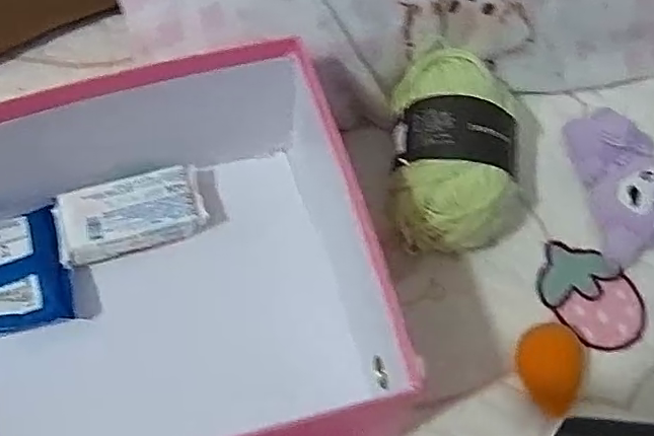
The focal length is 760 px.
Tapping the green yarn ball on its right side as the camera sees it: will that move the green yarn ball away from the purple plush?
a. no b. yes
b
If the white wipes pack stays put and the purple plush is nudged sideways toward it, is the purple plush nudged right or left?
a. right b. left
b
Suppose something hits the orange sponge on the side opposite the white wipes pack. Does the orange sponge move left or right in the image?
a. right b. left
b
